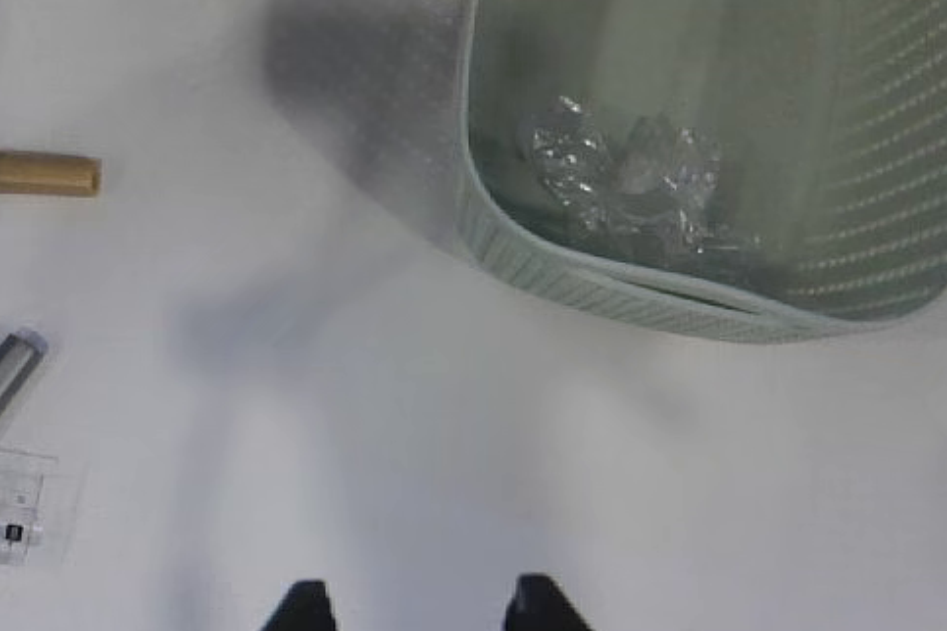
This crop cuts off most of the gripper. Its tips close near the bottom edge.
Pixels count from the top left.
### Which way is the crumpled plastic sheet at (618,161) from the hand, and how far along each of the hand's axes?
7.1cm to the right / 1.4cm up / 22.3cm forward

